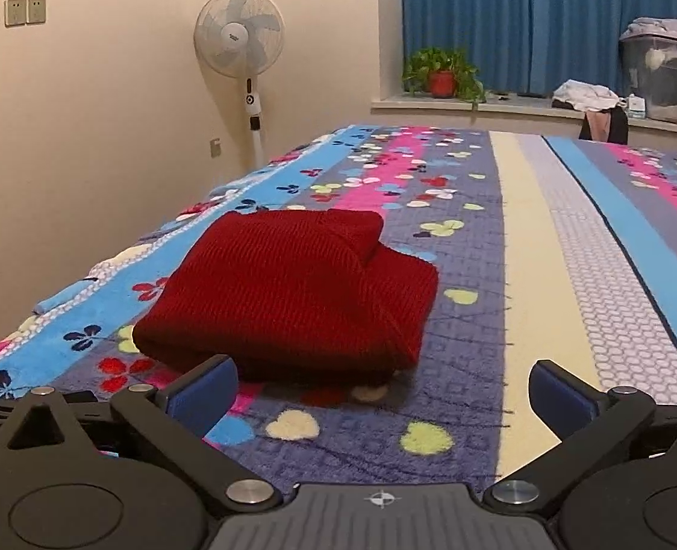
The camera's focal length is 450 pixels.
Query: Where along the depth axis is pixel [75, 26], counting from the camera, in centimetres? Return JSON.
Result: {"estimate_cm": 122.4}
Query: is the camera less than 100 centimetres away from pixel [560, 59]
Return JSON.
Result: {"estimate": false}
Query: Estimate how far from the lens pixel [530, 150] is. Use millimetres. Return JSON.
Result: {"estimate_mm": 1295}
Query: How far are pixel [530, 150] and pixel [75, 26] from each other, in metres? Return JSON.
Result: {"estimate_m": 1.630}
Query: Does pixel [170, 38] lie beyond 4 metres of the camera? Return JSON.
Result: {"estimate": false}
